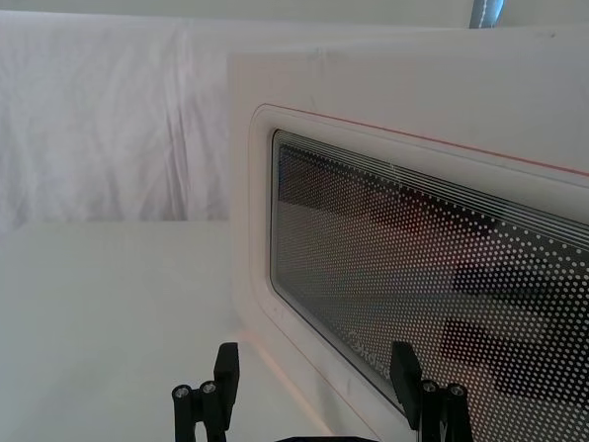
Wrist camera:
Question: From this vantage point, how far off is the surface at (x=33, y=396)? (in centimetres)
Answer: 30.1 cm

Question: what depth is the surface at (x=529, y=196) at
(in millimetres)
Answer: 149 mm

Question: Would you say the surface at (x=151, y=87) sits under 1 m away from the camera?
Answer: yes

